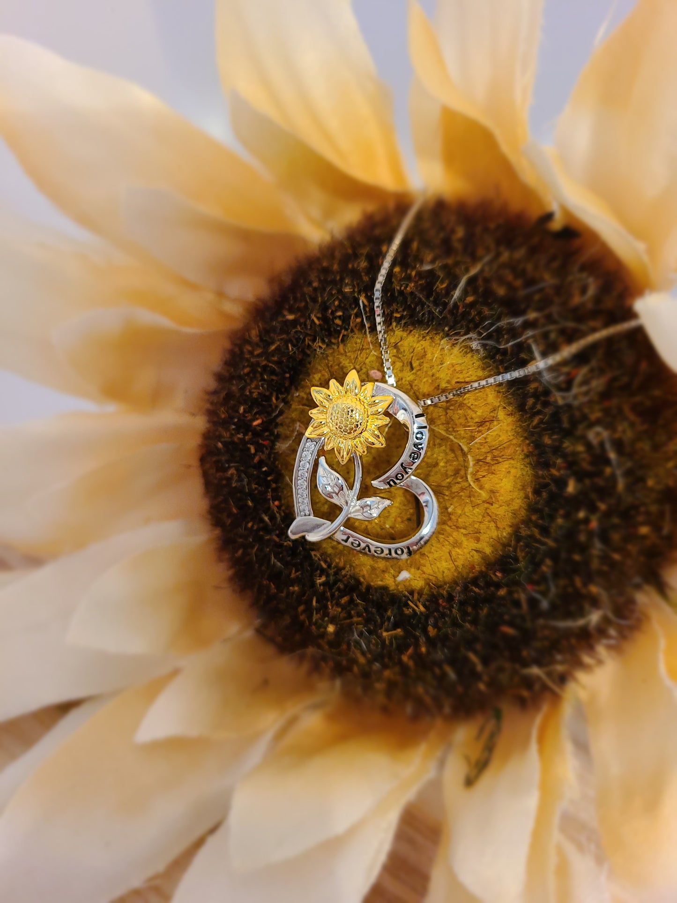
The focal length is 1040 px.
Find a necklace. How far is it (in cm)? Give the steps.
Location: (364, 423)
Edge pixels: (299, 537), (635, 318)
Span in pixels = sqrt((635 - 299)**2 + (537 - 318)**2) = 401 px
Physical span ~ 5.5 cm
Distance = focal length * physical span / span in pixels = 1040 * 5.5 / 401 = 14.3 cm
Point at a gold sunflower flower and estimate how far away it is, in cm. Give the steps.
Location: (348, 416)
Edge pixels: (339, 461), (356, 371)
Span in pixels = sqrt((356 - 339)**2 + (461 - 371)**2) = 92 px
Physical span ~ 1.2 cm
Distance = focal length * physical span / span in pixels = 1040 * 1.2 / 92 = 13.6 cm
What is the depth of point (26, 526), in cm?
17.6
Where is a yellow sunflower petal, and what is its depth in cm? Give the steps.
Location: (320, 783)
Edge pixels: (231, 844), (428, 725)
Span in pixels = sqrt((428 - 231)**2 + (844 - 725)**2) = 230 px
Physical span ~ 3.5 cm
Distance = focal length * physical span / span in pixels = 1040 * 3.5 / 230 = 15.8 cm
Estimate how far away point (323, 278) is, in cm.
15.0
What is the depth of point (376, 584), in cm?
14.4
